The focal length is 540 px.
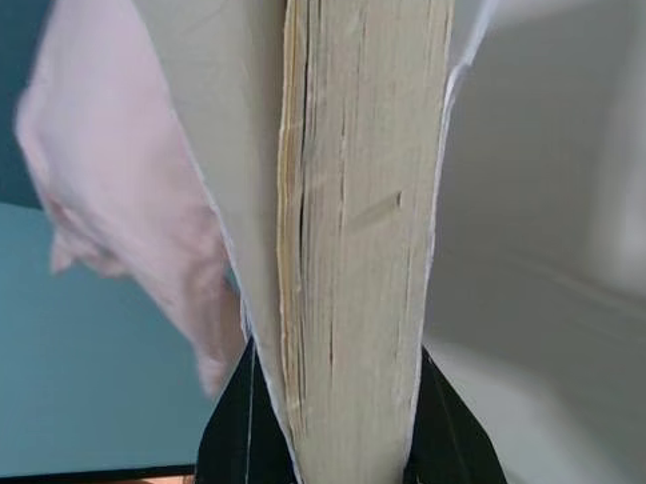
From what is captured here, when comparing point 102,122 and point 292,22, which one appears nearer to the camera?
point 292,22

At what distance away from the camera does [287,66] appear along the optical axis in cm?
6.4

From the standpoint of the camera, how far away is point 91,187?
1.168 ft

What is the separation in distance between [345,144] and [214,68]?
0.063ft

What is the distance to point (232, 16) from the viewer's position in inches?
2.60

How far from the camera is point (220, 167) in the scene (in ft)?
0.222

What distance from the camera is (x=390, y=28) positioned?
63mm

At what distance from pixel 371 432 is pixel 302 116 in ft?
0.129

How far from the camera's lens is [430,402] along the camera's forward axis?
0.076 m

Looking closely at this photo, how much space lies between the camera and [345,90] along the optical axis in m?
0.063

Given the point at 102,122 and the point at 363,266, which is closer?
the point at 363,266

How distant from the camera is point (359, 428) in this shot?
6.7cm

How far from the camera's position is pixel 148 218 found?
356 millimetres

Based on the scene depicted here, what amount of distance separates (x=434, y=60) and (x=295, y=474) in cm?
5.3

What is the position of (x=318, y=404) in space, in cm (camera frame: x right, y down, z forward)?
(-0.1, 2.0, 6.6)

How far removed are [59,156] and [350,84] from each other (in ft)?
1.175

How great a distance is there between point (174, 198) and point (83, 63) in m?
0.108

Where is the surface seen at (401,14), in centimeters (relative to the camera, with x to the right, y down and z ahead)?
(0.9, -2.6, 6.3)

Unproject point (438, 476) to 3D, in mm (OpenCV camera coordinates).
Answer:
(14, 29, 67)

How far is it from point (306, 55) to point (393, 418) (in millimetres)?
45

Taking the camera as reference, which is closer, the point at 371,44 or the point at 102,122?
the point at 371,44
